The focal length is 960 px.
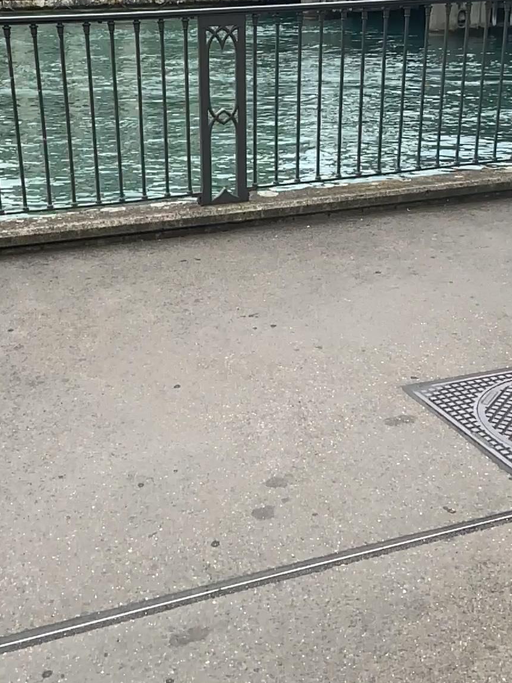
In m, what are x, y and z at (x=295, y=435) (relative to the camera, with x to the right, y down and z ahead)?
(0.12, 0.29, 2.95)

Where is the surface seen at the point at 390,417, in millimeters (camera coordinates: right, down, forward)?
(421, 237, 3042)

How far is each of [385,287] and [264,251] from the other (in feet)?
2.34

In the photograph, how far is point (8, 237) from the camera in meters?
4.72

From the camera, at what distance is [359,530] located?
8.13 ft

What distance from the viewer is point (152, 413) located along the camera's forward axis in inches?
122

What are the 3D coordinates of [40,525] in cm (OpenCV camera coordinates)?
(-56, 48, 252)

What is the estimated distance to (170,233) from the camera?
4.80 metres

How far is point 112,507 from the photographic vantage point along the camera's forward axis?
260cm

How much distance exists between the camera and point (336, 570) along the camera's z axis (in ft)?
7.63

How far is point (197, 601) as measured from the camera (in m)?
2.23

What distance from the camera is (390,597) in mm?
2235

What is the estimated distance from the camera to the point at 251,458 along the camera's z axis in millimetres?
2830
